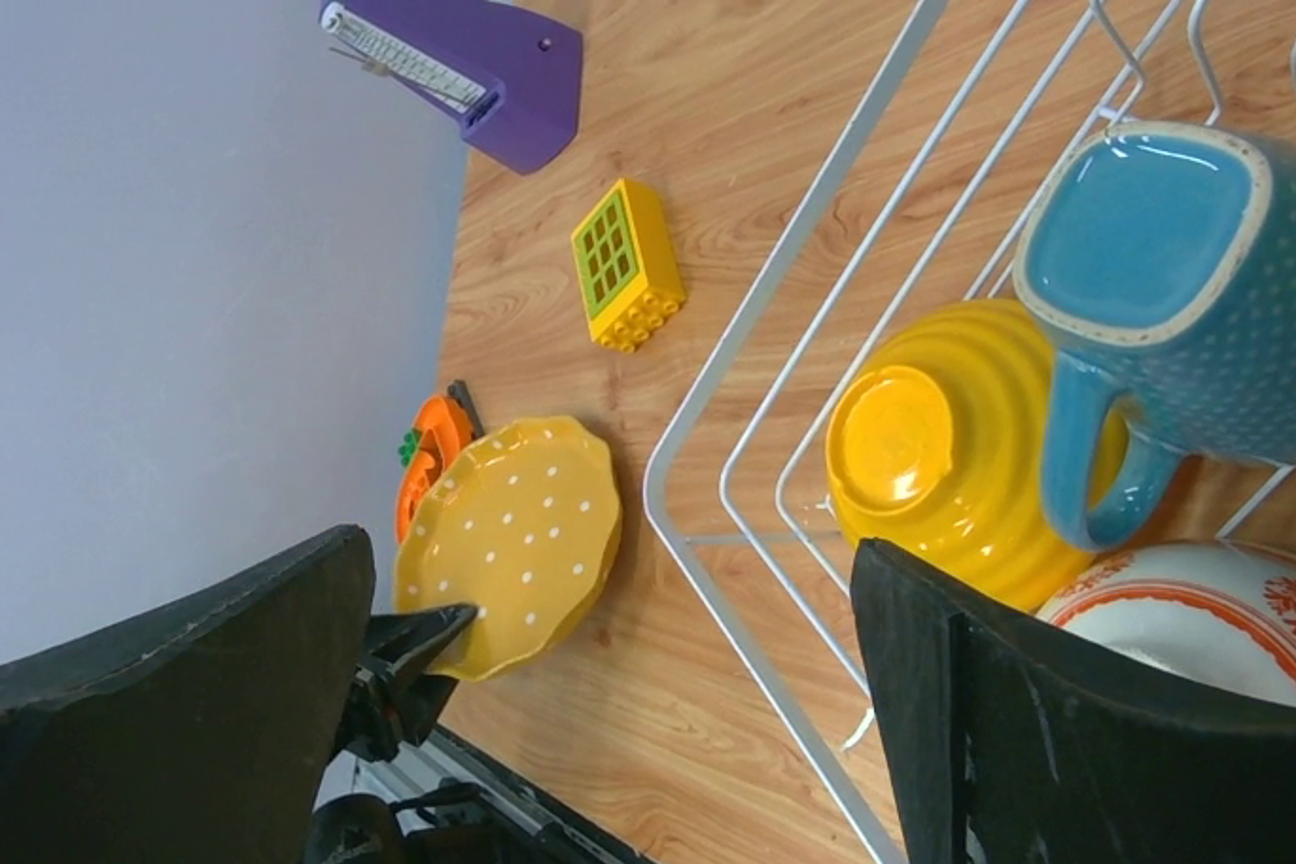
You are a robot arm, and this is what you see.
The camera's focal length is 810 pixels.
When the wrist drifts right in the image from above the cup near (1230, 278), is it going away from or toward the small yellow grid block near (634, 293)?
away from
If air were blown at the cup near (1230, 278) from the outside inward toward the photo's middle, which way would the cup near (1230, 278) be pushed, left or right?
left
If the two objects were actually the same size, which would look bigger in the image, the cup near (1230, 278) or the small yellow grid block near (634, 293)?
the cup
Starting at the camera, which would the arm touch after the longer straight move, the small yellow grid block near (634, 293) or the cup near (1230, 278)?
the small yellow grid block
